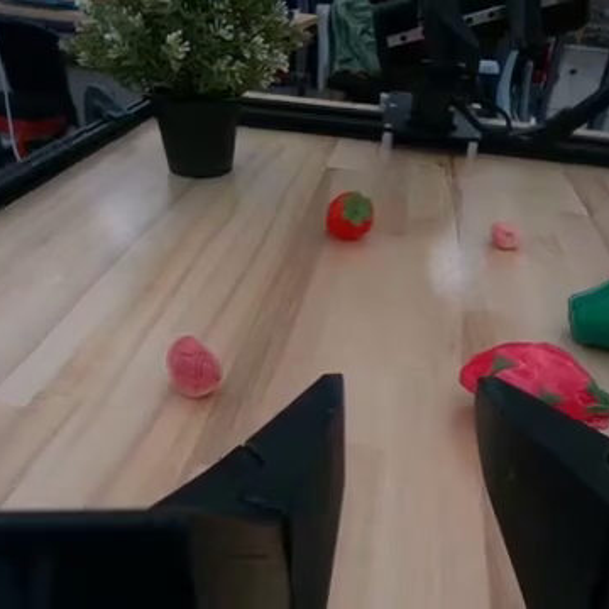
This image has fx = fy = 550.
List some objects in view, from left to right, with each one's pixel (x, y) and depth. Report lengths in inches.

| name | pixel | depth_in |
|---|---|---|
| potted plant | [193, 61] | 18.1 |
| pink fabric ball | [193, 369] | 11.3 |
| red strawberry plush | [351, 213] | 17.6 |
| pink fabric ball | [504, 235] | 18.6 |

